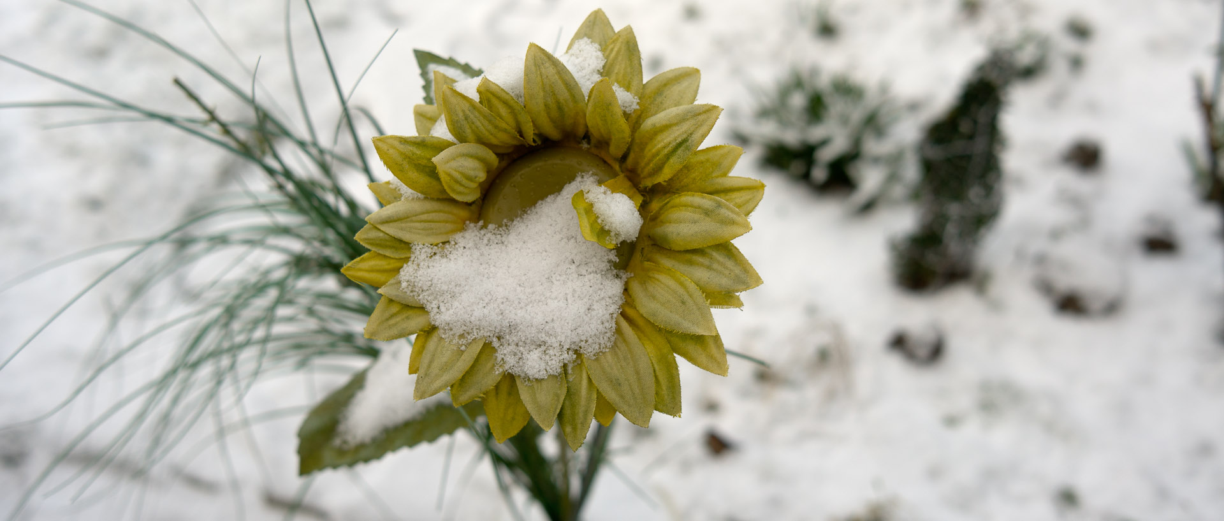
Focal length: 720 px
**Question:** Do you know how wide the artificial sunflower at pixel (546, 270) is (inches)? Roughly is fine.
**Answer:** I'd put it at 4 in.

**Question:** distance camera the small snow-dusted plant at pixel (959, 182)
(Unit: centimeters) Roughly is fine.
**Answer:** Depth: 40 cm.

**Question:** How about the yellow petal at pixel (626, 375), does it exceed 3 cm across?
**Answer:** No

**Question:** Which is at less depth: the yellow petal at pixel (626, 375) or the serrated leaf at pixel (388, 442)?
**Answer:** The yellow petal sits closer.

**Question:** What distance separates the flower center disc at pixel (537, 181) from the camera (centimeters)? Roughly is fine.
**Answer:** Roughly 19 cm.

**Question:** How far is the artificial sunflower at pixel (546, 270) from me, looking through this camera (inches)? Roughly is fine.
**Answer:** Roughly 7 in from the viewpoint.

